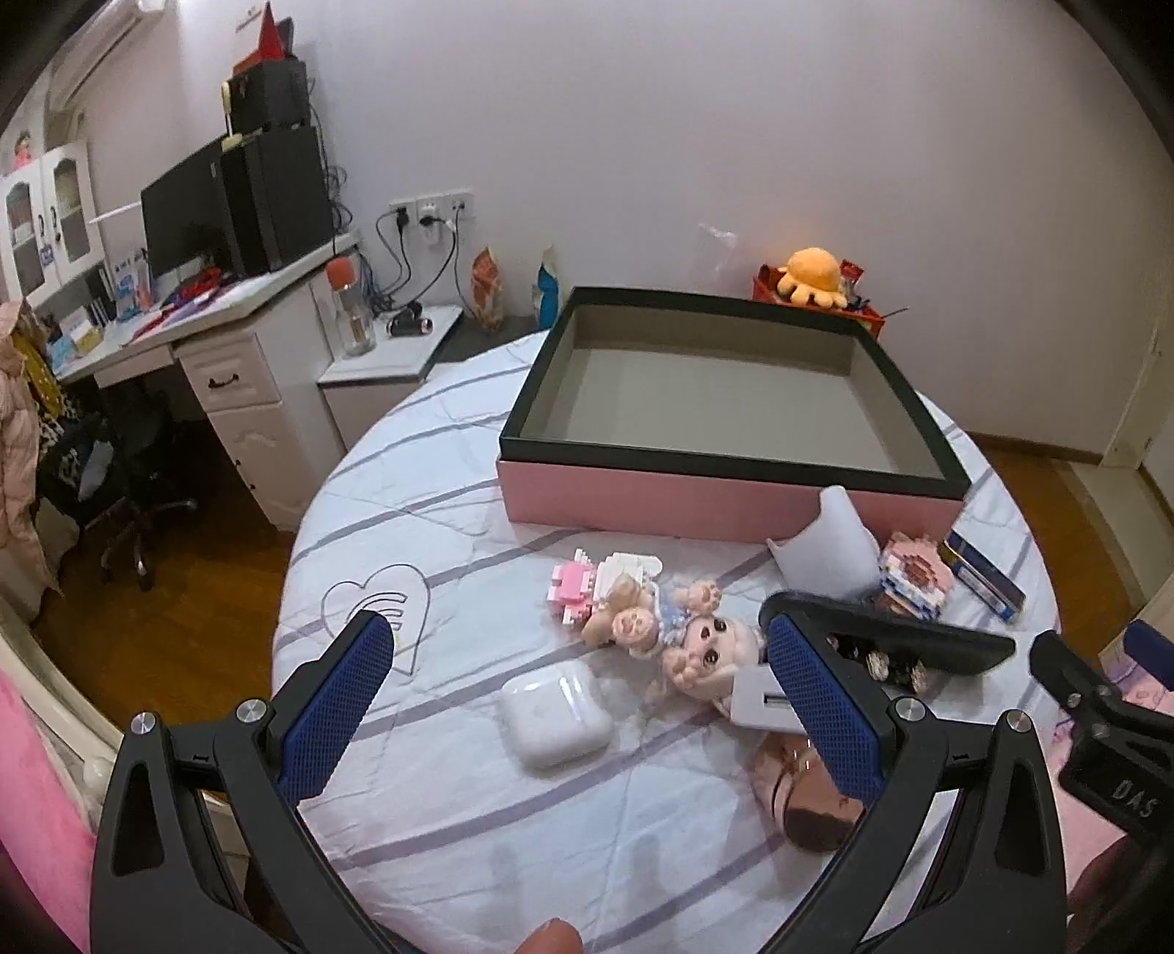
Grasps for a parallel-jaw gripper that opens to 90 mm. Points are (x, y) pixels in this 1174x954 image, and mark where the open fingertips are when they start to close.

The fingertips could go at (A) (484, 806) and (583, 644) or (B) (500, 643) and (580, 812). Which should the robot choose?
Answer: B

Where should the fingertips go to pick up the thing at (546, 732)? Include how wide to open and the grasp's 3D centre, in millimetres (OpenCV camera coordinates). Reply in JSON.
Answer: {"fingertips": [[529, 650], [589, 790]], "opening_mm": 71, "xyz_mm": [-8, 100, 175]}

